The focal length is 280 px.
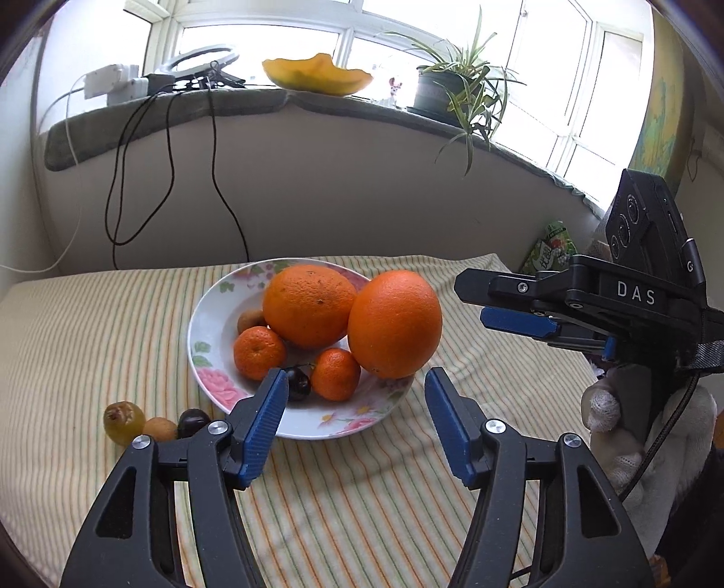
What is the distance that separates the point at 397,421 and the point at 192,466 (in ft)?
0.552

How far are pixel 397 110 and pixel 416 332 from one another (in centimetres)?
38.0

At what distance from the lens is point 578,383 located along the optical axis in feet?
0.830

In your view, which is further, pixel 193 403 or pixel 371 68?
pixel 371 68

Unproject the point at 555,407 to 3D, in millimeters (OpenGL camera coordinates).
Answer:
(212, -114, -226)

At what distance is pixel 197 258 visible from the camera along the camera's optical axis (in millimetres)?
413

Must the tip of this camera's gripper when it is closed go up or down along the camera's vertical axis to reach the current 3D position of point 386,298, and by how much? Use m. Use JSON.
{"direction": "up", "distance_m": 0.036}

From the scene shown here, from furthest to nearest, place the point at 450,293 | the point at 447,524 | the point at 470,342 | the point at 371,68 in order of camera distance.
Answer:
the point at 371,68, the point at 450,293, the point at 470,342, the point at 447,524

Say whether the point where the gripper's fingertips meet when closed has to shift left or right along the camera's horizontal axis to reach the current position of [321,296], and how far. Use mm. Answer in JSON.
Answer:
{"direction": "left", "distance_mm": 24}

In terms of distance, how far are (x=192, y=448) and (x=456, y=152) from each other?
54.4 centimetres

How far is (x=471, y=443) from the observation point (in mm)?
69

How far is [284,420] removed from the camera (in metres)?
0.158

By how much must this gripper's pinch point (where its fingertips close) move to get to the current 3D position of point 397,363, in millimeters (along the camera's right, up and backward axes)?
(25, -4, -38)

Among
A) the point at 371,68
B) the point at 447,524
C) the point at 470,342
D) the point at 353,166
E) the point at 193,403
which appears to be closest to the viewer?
the point at 447,524

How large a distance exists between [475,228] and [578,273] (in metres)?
0.557

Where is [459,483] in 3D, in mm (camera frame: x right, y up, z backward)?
(74, -132, -161)

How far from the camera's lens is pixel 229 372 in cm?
17.8

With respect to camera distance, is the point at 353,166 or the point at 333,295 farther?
the point at 353,166

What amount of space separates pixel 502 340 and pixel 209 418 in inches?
12.01

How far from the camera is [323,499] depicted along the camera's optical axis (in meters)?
0.141

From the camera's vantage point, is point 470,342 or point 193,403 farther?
point 470,342

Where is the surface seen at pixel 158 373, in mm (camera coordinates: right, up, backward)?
(-158, -58, -176)

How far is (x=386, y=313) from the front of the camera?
16.6 cm

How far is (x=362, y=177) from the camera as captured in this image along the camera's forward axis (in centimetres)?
42.5

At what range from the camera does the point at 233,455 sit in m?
0.066

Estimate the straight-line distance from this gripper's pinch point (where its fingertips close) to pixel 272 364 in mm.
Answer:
74

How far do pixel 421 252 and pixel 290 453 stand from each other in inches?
19.78
